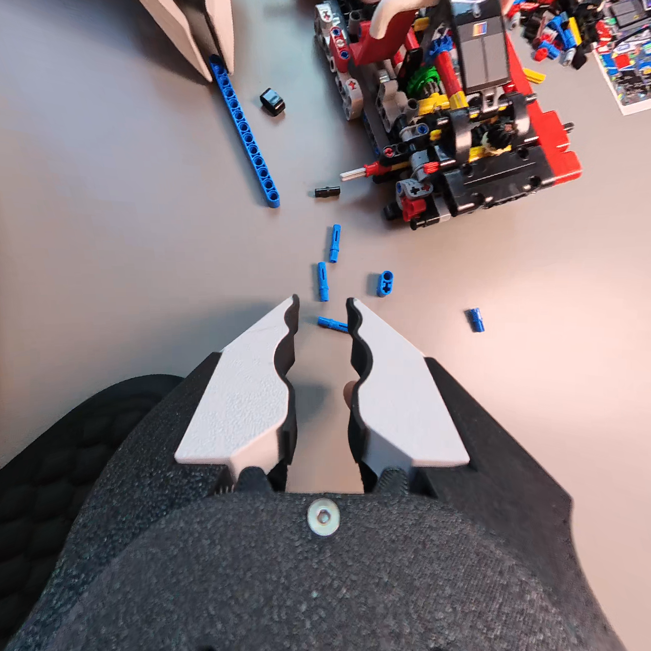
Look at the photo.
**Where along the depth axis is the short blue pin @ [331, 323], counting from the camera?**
6.4 inches.

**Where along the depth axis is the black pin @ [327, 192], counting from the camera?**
6.8 inches.

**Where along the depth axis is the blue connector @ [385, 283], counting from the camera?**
6.6 inches.

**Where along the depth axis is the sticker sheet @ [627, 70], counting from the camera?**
8.3 inches.

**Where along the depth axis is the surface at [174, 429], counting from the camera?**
2.7 inches.

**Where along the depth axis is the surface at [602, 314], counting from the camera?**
7.4 inches.

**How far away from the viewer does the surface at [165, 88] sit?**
6.9 inches.

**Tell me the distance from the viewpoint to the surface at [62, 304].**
6.1 inches.

